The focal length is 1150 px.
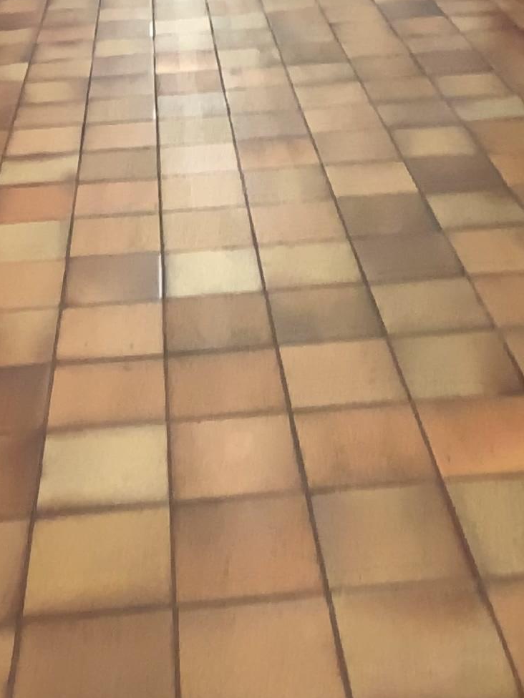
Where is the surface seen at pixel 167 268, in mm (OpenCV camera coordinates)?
(-239, -204, 2895)

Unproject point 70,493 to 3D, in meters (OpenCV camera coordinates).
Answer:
(-0.35, 0.27, 2.15)

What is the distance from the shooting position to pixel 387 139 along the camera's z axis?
3.62 metres

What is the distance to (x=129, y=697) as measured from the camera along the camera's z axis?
175 centimetres

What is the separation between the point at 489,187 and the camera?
129 inches

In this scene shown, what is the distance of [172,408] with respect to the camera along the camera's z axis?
7.82 ft

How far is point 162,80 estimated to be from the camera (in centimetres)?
417

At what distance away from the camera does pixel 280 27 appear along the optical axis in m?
4.69

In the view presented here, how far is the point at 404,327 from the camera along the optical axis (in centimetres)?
263

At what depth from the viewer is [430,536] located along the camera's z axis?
79.9 inches

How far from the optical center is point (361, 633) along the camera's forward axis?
184cm

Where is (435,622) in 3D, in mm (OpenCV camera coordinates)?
(271, 424, 1859)

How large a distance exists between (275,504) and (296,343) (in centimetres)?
55
